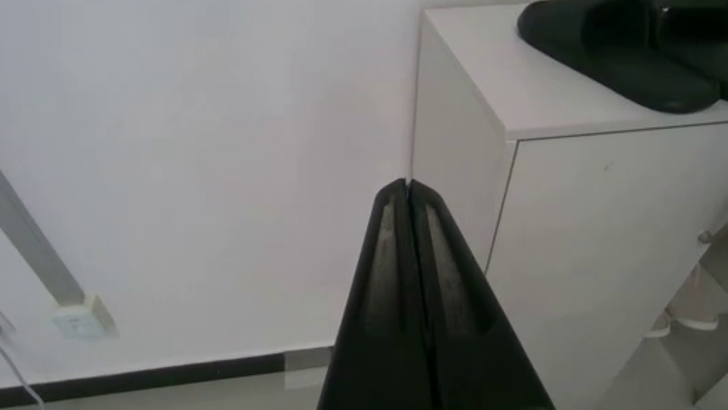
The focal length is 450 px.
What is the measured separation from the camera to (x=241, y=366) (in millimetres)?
959

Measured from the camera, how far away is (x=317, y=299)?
0.867 m

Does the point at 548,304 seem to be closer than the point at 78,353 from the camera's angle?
Yes

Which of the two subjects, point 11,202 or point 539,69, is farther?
point 11,202

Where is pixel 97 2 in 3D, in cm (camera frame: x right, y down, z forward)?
(-28.6, -21.7, 49.4)

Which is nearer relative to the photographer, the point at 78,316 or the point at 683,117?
the point at 683,117

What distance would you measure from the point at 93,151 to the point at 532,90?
1.796 feet

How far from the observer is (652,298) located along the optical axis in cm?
50.3

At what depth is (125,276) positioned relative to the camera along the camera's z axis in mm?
754

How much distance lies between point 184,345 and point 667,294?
0.822 meters

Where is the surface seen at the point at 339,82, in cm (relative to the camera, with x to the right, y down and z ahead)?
(-3.1, -15.7, 58.8)

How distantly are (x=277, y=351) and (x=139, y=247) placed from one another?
0.381m

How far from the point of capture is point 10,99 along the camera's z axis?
546mm

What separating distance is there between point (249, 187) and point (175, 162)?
0.351 ft

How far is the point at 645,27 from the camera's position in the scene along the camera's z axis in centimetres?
39.3

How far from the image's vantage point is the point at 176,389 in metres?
0.967

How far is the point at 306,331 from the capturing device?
92.9 cm

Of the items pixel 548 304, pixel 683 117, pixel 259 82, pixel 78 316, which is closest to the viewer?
pixel 683 117

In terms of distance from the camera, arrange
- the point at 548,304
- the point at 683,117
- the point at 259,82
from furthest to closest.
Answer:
1. the point at 259,82
2. the point at 548,304
3. the point at 683,117

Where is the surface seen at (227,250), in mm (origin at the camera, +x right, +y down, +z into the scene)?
(-224, 75, 750)

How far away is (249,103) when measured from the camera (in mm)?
590

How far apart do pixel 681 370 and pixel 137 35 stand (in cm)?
104.6

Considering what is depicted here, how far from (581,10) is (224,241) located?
58.6cm
